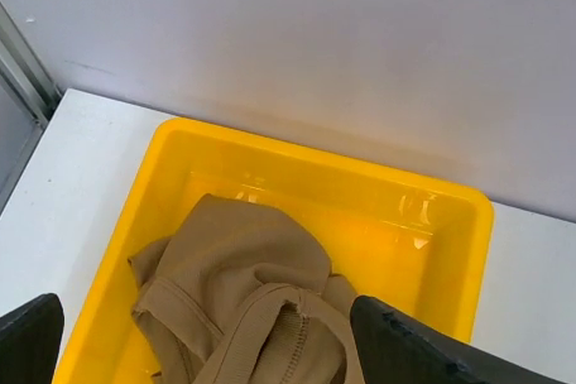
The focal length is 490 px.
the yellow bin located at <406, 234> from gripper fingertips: 28 cm
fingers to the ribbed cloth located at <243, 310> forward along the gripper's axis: 8 cm
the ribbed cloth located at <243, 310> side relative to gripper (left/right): Right
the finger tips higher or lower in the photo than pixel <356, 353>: Higher
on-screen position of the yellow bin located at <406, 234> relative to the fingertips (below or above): Above
